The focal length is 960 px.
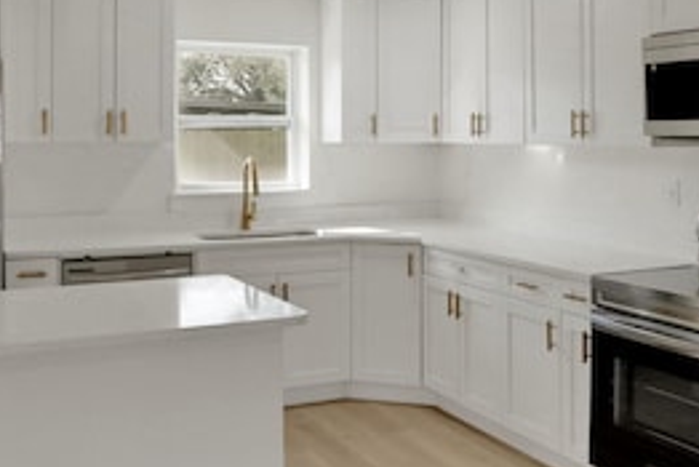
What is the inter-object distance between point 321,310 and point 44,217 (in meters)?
1.55

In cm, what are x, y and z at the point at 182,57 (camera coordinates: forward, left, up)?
(552, 94, 101)

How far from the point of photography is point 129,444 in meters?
3.00

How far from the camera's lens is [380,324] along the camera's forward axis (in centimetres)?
514

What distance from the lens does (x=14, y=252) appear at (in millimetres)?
4556

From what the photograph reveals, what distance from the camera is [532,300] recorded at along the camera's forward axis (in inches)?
164

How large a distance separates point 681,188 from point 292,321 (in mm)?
1979

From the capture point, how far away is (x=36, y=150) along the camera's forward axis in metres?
5.24

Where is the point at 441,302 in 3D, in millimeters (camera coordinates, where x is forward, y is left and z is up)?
(4894, -473, -341)

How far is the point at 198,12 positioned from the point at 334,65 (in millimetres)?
821

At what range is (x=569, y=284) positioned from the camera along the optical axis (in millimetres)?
3895

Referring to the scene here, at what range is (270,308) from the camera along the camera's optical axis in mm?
3189

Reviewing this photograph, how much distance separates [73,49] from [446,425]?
2616mm

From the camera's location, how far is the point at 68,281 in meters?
4.65

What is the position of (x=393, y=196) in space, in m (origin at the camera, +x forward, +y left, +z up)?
(5.98, -0.28, 0.24)

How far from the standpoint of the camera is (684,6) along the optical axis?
11.7 ft

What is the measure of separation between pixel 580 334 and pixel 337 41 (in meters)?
2.38

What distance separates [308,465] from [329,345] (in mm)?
944

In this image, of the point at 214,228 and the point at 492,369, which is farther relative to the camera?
the point at 214,228
